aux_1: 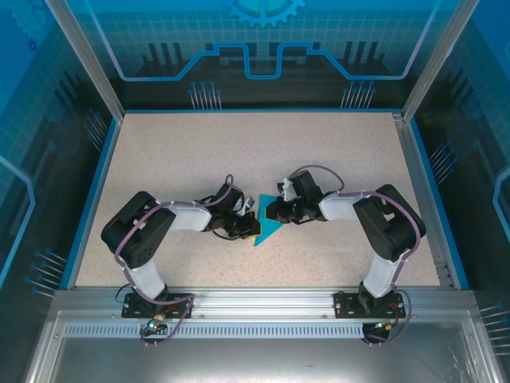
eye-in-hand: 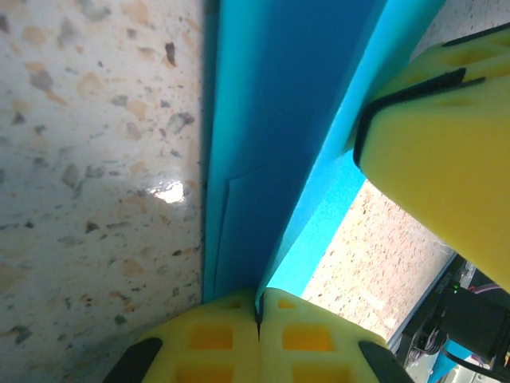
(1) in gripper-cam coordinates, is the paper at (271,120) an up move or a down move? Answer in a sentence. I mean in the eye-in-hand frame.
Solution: In the wrist camera image, pointing straight at the paper at (271,120) requires the gripper to move up.
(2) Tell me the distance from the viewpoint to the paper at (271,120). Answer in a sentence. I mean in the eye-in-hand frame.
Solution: The depth of the paper at (271,120) is 6.7 cm.
